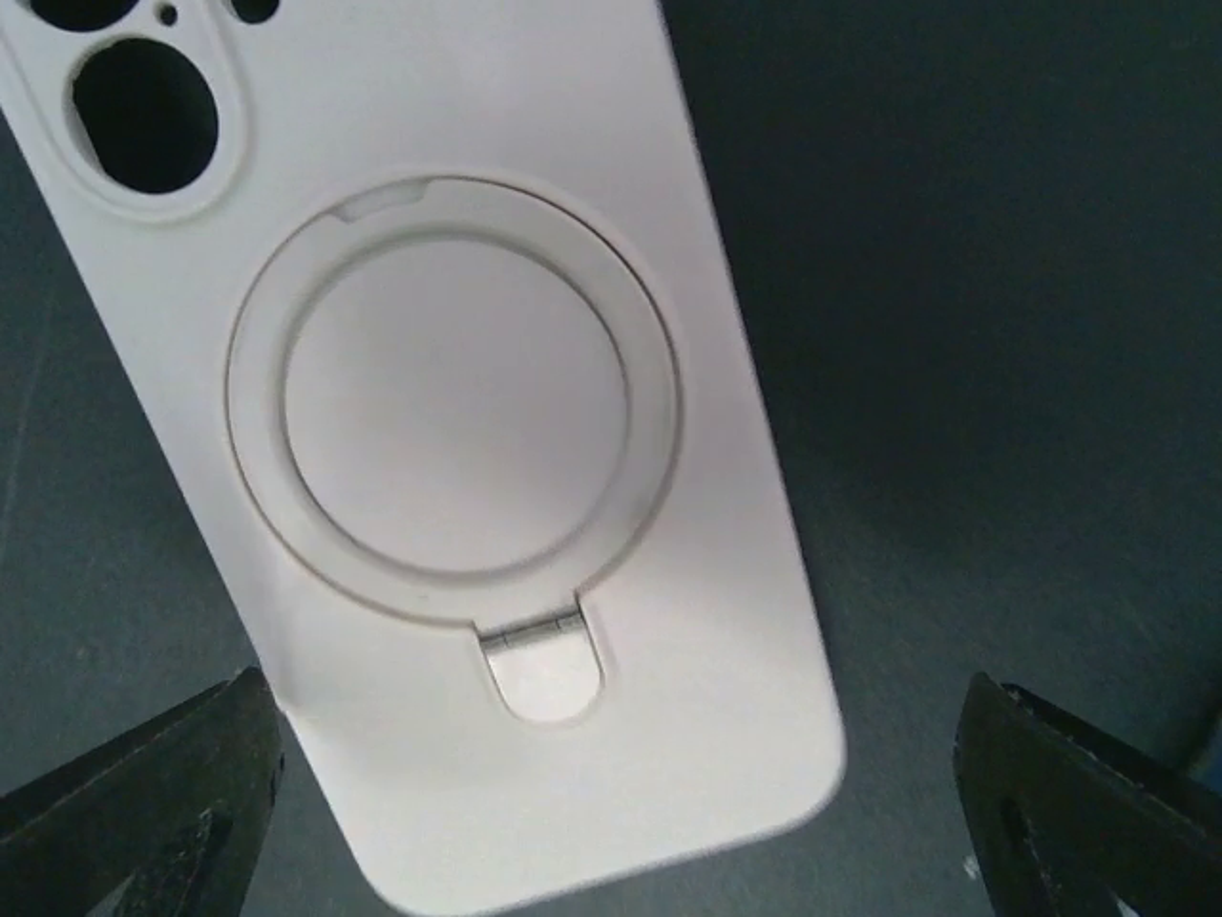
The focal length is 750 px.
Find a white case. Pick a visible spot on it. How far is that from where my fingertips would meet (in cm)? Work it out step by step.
Where the fingertips would meet: pixel (617, 723), depth ~ 9.6 cm
White case: pixel (426, 335), depth ~ 9.5 cm
Forward = object depth - fingertip depth = 9.5 - 9.6 = -0.1 cm
Right of the fingertips ~ -2.4 cm
Down from the fingertips ~ -4.9 cm
Total distance = sqrt(forward**2 + right**2 + down**2) = sqrt((-0.1)**2 + (-2.4)**2 + (-4.9)**2) = 5.5 cm
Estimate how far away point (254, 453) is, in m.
0.097
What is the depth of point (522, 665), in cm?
10.8
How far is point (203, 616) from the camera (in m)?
0.113
